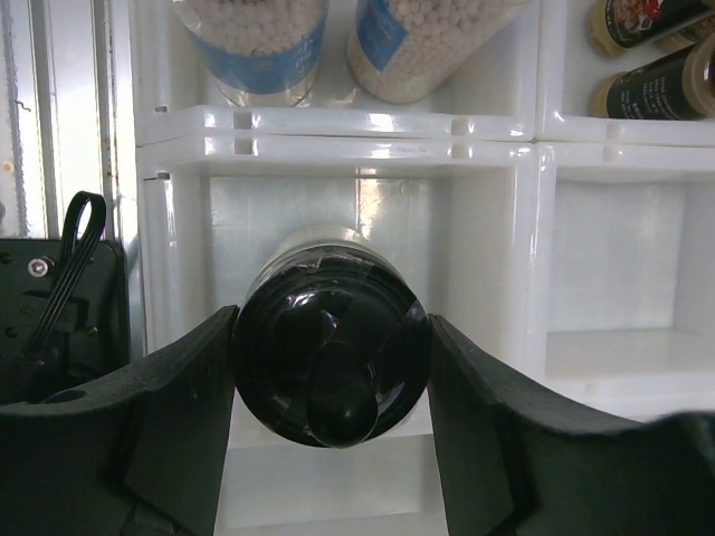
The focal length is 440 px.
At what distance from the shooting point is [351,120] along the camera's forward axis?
6.88 inches

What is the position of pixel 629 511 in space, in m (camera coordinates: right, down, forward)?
(0.029, 0.026, 0.046)

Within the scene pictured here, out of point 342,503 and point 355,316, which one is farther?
point 342,503

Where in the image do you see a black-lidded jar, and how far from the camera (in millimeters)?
(330, 374), 108 millimeters

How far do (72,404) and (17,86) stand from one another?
0.772 ft

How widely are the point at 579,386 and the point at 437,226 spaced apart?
0.116 meters

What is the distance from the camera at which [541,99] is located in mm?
186

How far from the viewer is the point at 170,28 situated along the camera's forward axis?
0.625 ft

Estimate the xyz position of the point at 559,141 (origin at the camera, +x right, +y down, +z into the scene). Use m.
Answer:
(0.089, -0.057, 0.190)

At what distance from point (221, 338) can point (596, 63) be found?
0.277m

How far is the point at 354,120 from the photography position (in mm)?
175

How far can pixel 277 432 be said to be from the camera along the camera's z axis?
12.8cm

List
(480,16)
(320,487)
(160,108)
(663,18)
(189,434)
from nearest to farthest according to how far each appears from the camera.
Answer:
1. (189,434)
2. (480,16)
3. (160,108)
4. (663,18)
5. (320,487)

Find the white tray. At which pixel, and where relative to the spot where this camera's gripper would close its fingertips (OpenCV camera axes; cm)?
(492, 134), offset (6.4, -7.5, 3.5)

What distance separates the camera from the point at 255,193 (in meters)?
0.248

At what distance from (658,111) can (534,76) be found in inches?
3.48

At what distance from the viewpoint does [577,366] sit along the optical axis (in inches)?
8.79

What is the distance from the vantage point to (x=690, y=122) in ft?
0.649

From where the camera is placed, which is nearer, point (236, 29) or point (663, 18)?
point (236, 29)
